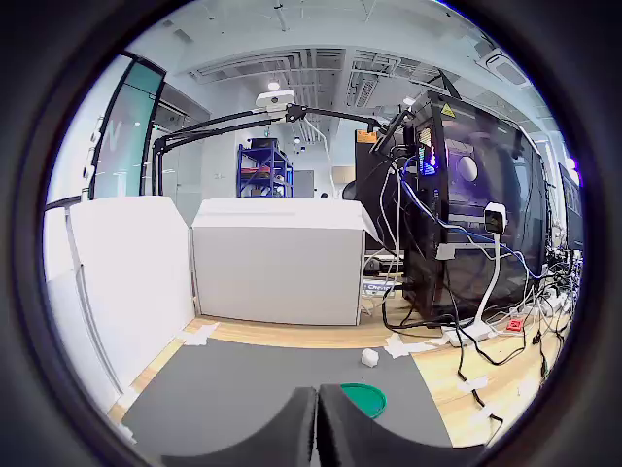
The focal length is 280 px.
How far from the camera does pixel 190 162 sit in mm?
3715

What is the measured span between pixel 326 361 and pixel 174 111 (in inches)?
143.26

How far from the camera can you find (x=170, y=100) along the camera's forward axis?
2616 millimetres

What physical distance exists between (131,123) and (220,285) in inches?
97.17

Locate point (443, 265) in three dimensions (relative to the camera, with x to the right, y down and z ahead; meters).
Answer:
(0.247, 0.045, 0.471)

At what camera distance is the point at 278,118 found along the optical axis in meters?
0.51

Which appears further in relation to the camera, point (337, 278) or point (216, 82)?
point (216, 82)

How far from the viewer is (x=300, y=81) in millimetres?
3754

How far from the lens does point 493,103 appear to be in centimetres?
285.4

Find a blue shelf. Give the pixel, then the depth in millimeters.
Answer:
(265, 170), 4088 millimeters

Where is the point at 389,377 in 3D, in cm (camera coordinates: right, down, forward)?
(11.0, 19.9, 33.9)

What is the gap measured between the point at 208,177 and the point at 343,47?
3008 millimetres

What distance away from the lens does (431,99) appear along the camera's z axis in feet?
1.35

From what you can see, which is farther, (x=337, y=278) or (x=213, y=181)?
(x=213, y=181)

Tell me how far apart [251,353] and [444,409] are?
1.075ft

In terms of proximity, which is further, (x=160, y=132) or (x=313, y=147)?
(x=313, y=147)

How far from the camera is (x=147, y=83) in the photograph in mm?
1718

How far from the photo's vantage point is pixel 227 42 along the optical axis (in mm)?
2145

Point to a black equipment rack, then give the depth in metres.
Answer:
[476,213], 0.451 metres
